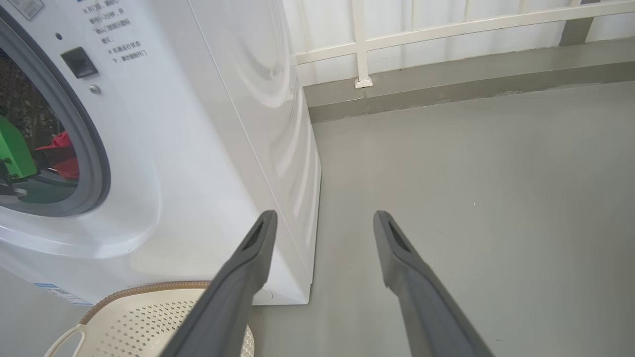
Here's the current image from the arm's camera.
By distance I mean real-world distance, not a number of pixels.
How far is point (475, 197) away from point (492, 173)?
10.8 cm
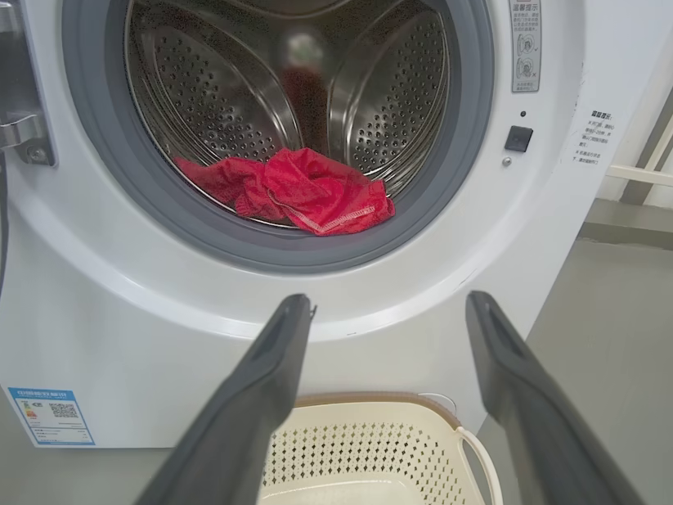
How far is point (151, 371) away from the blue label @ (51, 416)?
14.9 cm
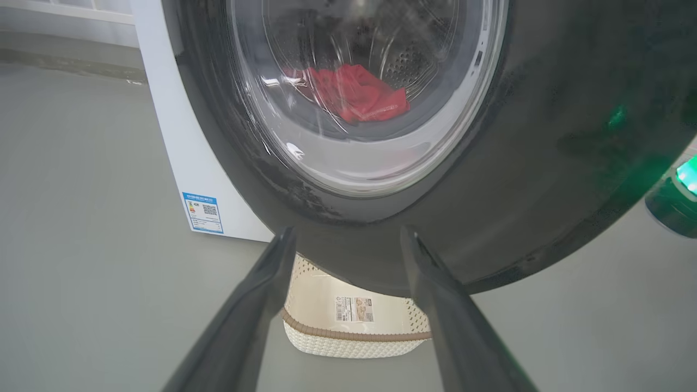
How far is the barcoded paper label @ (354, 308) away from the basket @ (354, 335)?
19.1 cm
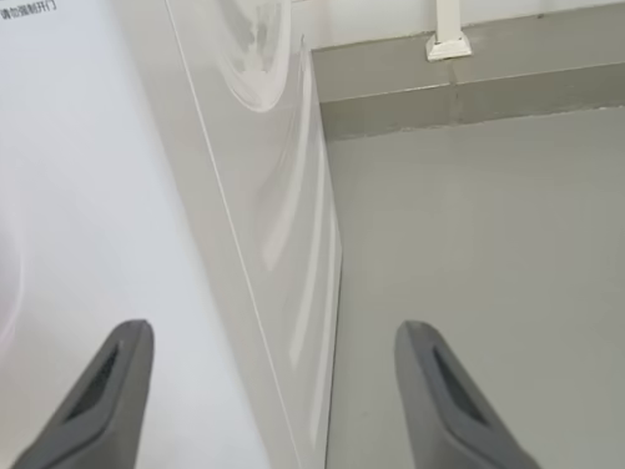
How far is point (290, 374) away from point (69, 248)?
20.6 cm
